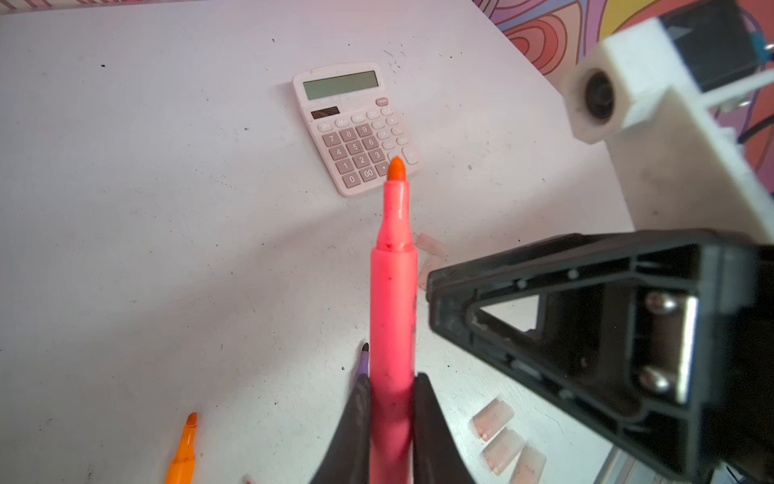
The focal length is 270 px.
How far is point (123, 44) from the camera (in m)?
0.311
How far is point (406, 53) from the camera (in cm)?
44.9
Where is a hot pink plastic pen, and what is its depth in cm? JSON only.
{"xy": [393, 254], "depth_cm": 7.9}
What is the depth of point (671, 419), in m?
0.079
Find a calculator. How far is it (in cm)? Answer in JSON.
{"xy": [358, 132], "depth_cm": 32.2}
